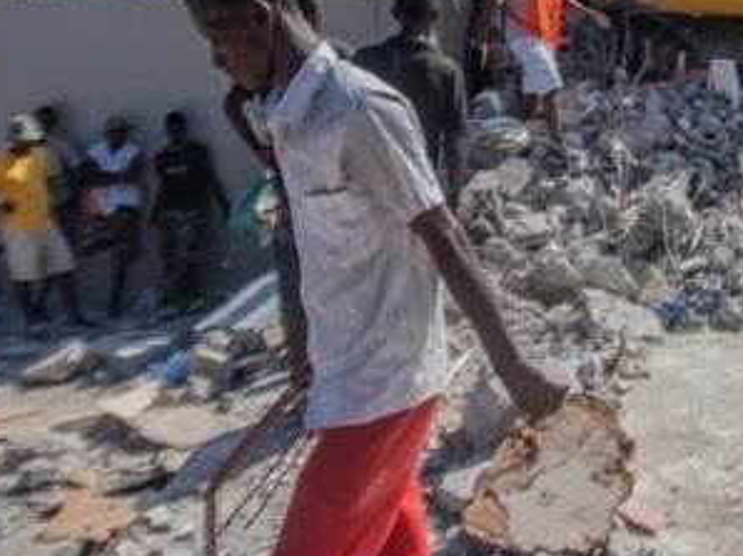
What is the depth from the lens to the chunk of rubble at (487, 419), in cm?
378.3
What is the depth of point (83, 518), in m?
3.891
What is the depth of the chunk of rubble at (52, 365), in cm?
579.7
